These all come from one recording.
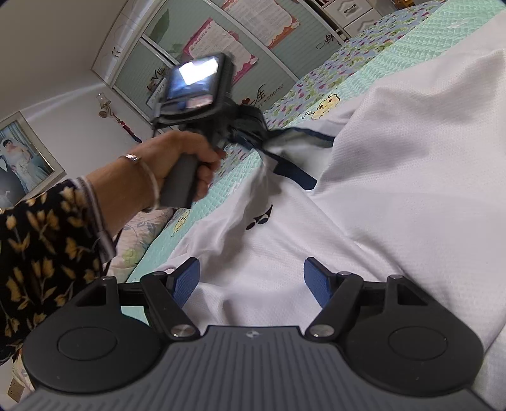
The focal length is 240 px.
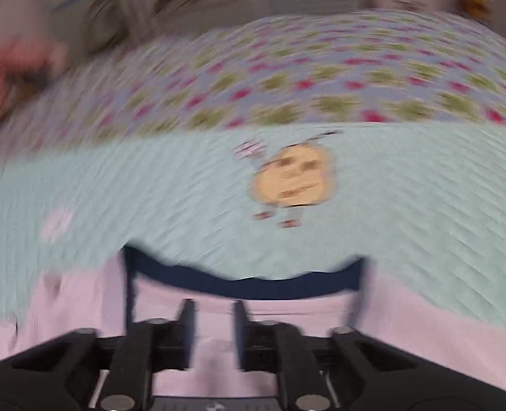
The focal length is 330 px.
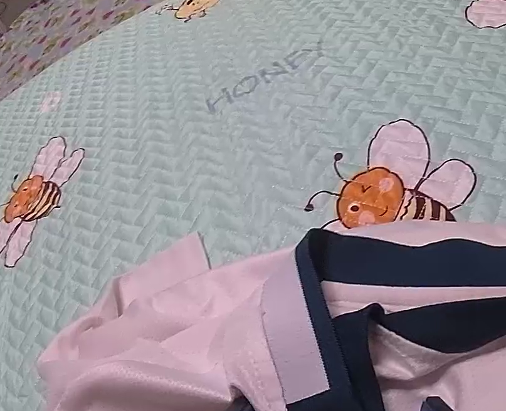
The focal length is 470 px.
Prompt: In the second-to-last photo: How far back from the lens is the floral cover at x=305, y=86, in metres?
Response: About 0.50m.

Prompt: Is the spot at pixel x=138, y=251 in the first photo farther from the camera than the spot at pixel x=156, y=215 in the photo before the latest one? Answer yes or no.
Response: Yes.

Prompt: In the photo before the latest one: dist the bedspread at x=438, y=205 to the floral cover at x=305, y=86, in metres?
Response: About 0.31m.

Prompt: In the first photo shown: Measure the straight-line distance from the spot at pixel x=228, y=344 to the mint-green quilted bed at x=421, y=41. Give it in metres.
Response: About 0.46m.

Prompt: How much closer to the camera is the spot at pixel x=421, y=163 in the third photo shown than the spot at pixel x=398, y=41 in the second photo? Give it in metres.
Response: 0.33m.

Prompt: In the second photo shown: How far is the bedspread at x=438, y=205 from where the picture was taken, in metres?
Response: About 0.26m.

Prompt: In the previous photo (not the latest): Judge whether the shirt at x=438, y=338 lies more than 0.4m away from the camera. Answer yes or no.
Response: No.

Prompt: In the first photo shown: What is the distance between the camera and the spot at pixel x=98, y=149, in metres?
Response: About 1.81m.

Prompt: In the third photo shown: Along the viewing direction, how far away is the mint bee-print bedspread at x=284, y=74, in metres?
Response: About 0.43m.

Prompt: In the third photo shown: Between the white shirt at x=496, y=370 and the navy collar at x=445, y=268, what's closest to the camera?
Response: The white shirt.

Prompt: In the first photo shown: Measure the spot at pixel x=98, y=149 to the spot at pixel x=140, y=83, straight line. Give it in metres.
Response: About 0.90m.

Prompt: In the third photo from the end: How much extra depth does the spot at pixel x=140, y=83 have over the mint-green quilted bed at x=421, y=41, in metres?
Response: About 1.88m.

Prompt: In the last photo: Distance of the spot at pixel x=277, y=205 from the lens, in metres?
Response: About 0.32m.

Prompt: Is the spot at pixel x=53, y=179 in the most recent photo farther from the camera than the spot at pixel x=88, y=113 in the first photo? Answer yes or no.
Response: No.

